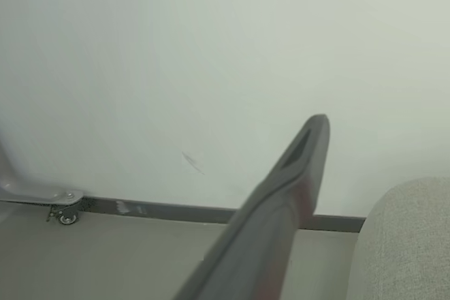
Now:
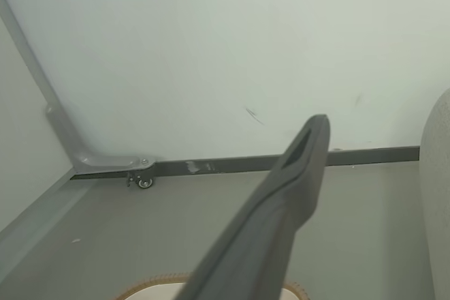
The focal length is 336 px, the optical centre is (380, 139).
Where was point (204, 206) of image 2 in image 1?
[123, 257]
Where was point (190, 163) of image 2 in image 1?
[120, 203]
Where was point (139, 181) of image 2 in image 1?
[61, 217]
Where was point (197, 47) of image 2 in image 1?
[138, 86]
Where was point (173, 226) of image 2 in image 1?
[82, 278]
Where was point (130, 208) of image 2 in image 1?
[42, 248]
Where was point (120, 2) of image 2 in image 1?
[60, 29]
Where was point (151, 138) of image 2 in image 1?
[81, 171]
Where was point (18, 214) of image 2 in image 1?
out of view
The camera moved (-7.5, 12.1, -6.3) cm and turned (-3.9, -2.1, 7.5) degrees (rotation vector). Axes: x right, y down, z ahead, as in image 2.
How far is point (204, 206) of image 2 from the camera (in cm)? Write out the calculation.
Same point in image 1: (123, 257)
Lens distortion: too large to triangulate
Depth by eye ≈ 85.2 cm
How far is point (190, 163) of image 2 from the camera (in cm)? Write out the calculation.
Same point in image 1: (120, 203)
Lens distortion: too large to triangulate
Depth by eye ≈ 94.7 cm
